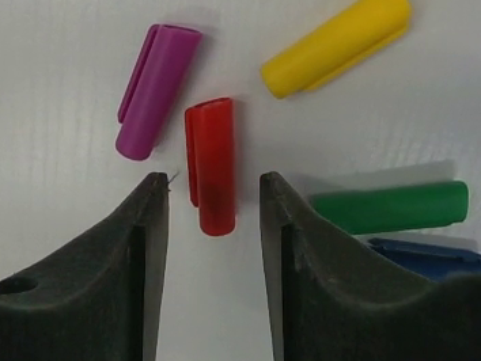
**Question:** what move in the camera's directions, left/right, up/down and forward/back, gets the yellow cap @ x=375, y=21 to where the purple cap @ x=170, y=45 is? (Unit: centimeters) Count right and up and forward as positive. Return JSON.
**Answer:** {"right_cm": -5.2, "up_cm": -0.5, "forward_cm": 1.0}

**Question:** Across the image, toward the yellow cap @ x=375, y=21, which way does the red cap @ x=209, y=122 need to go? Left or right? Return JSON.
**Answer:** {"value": "right"}

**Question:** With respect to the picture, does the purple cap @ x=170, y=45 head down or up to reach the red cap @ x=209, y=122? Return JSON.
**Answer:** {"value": "down"}

